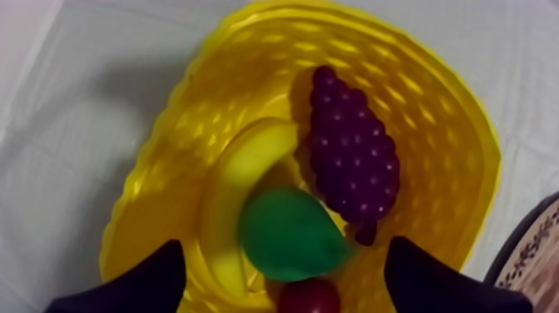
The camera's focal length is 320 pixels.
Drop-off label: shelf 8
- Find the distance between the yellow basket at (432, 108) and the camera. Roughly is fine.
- 20 centimeters
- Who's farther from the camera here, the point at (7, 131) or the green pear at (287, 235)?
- the point at (7, 131)
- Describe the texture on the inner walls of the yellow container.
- A woven, bumpy texture
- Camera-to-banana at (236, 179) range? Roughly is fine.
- 23 centimeters
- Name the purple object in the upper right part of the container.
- A bunch of grapes
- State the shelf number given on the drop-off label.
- The drop-off label says shelf 8.
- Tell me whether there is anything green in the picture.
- Yes, there is.
